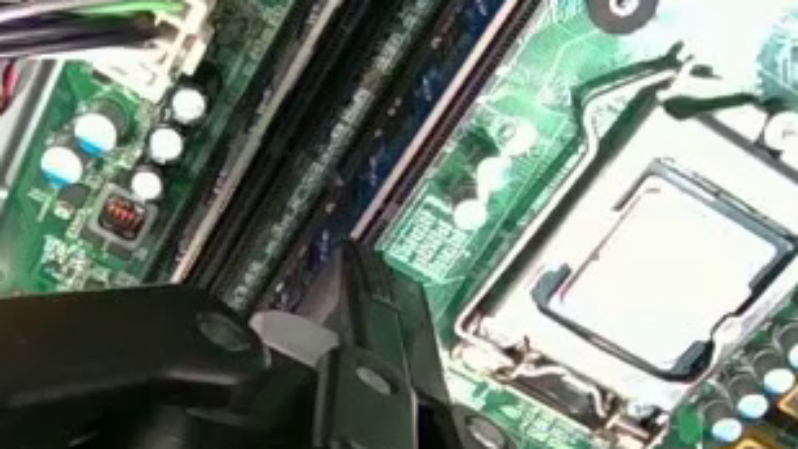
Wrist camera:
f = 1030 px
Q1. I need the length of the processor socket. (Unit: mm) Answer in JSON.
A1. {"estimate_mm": 71}

